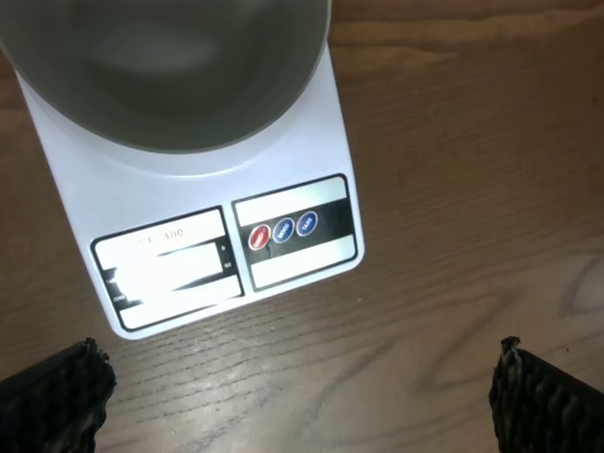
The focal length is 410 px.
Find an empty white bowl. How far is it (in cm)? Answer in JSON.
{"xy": [157, 62], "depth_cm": 18.6}
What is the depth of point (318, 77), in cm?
22.4
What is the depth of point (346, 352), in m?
0.28
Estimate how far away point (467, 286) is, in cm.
30.3
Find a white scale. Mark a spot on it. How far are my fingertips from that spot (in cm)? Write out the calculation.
Where the fingertips would meet: at (301, 371), depth ~ 9.5 cm
White scale: at (291, 269), depth ~ 24.3 cm
Ahead = object depth - fingertip depth = 24.3 - 9.5 = 14.8 cm
Right of the fingertips ~ -0.7 cm
Down from the fingertips ~ -0.8 cm
Total distance = sqrt(ahead**2 + right**2 + down**2) = sqrt(14.8**2 + (-0.7)**2 + (-0.8)**2) = 14.8 cm
